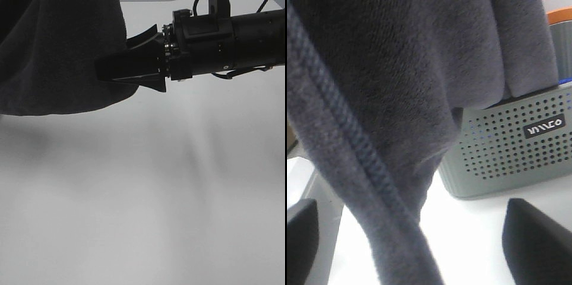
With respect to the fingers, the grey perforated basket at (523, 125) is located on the right.
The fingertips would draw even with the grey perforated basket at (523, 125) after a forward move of 25.1 centimeters.
